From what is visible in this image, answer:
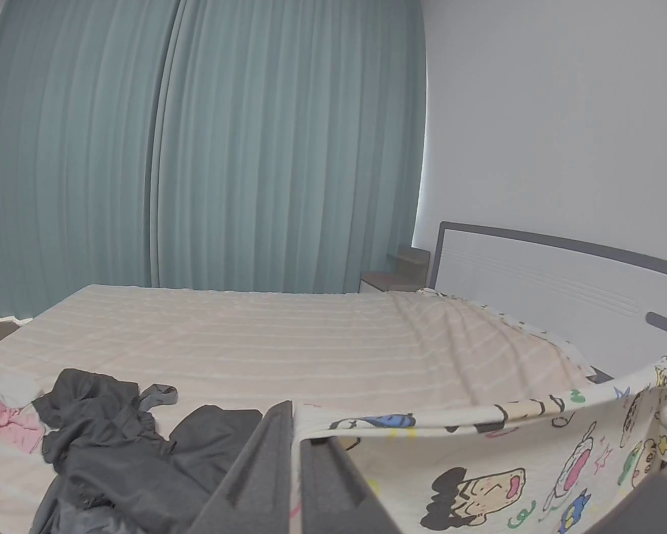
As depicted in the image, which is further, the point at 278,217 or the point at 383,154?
the point at 383,154

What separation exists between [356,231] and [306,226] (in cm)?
35.9

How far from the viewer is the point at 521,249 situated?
1.068 m

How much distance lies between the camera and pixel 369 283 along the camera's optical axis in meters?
1.784

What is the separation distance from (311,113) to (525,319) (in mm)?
1575

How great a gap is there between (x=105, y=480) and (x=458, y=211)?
1743 millimetres

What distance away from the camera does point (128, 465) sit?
21.1 cm

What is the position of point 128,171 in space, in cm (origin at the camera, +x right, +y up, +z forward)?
(-114.7, 56.1, 116.2)

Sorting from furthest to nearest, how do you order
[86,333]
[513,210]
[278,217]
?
[278,217]
[513,210]
[86,333]

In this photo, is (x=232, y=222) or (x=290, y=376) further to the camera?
(x=232, y=222)

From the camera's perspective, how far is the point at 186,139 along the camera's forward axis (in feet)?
4.077

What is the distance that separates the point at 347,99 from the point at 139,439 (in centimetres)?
186.4

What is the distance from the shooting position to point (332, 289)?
178.0cm

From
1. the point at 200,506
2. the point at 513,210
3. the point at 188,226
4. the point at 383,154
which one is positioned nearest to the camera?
the point at 200,506

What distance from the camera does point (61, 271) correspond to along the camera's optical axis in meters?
1.113

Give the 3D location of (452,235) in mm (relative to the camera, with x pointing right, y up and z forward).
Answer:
(705, 183, 1500)

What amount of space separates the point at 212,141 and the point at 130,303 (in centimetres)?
99.1

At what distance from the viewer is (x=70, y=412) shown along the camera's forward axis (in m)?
0.244

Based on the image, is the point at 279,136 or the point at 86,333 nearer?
the point at 86,333

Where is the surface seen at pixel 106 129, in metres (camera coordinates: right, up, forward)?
(-1.275, 0.818, 1.055)

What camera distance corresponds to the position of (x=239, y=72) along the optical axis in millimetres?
1266

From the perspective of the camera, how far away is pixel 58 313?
65.0cm

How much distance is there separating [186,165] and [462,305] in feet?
5.145
